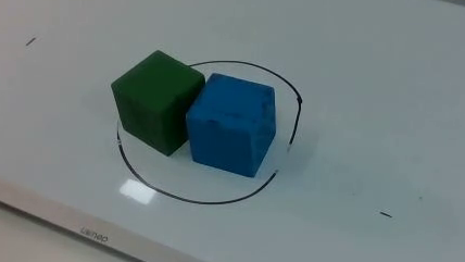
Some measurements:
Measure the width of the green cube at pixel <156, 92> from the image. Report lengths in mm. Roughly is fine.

57

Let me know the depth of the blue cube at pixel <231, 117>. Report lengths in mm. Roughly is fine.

458

